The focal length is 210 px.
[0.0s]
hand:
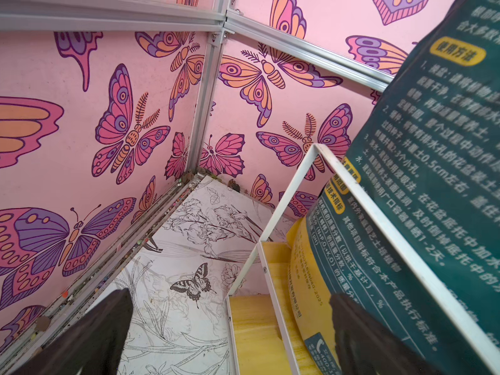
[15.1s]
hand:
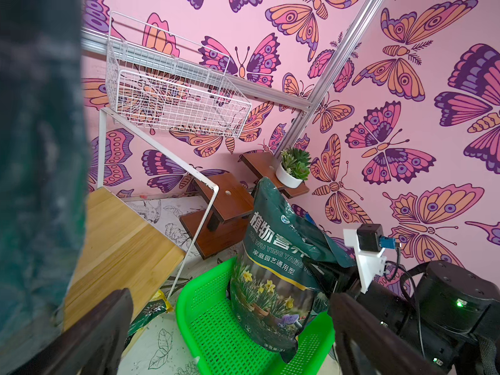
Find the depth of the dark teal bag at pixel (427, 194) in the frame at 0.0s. The depth is 5.1 in.
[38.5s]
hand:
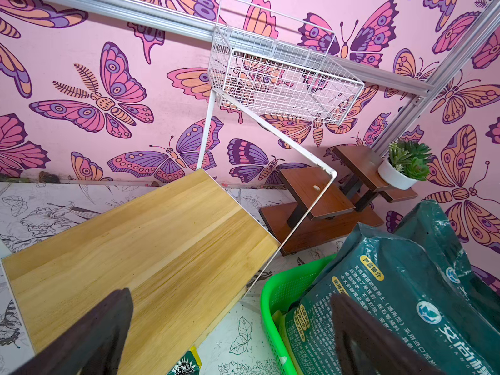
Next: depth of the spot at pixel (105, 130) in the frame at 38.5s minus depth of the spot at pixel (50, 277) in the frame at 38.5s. It's 10.5 in farther away.
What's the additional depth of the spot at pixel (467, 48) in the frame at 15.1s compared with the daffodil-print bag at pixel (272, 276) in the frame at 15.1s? It's 5.3 in deeper.
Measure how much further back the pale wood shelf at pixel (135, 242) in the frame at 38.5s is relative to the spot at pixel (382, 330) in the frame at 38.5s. About 7.5 in.
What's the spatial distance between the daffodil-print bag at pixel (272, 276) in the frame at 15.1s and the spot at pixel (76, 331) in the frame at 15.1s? Estimated: 14.7 in.
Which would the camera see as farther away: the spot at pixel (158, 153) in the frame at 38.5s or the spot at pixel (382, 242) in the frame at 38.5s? Farther: the spot at pixel (158, 153) in the frame at 38.5s
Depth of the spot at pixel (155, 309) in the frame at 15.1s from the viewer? The camera is 14.4 in from the spot at pixel (155, 309) in the frame at 15.1s.
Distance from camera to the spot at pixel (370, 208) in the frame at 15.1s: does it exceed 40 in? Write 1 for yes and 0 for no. 0
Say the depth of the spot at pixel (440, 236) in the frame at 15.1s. 23.7 in, roughly.
